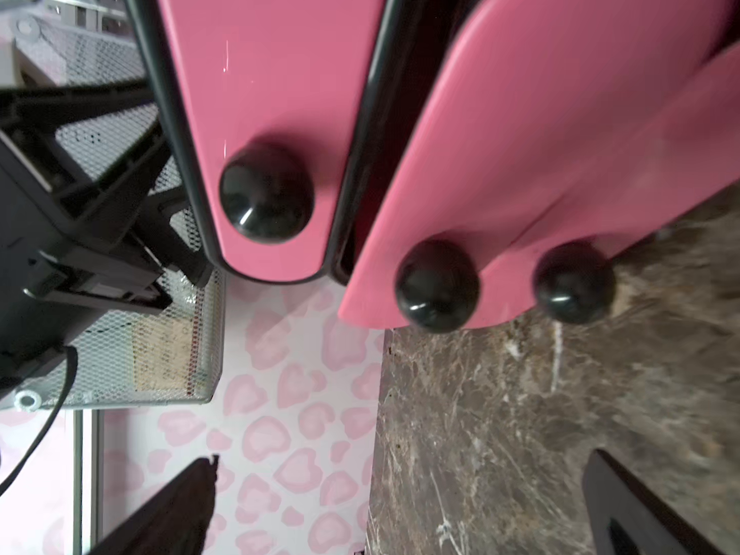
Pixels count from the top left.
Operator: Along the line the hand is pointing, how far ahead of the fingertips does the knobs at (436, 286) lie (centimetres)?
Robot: 3.5
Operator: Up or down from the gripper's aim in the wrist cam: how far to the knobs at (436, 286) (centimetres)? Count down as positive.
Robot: -3.8
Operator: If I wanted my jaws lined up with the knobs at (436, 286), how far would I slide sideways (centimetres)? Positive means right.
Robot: +1.2
